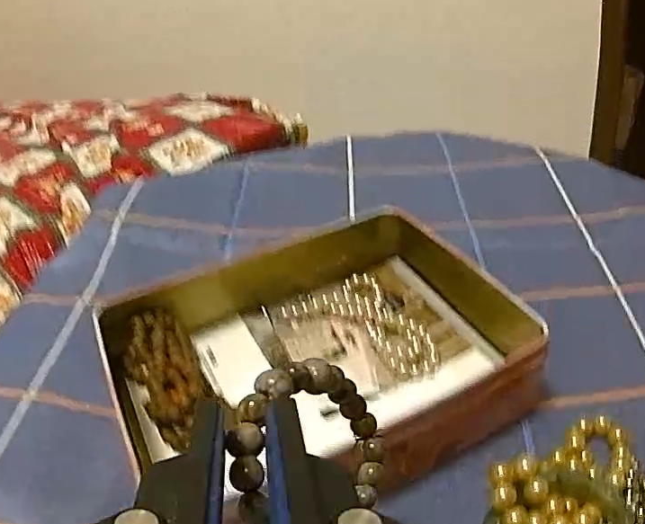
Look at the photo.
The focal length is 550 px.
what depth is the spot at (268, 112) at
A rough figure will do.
approx. 72 centimeters
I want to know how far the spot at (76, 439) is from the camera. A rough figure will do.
approx. 26 centimeters
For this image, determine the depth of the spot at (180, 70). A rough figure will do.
approx. 171 centimeters
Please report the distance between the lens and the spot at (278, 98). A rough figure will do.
approx. 165 centimeters
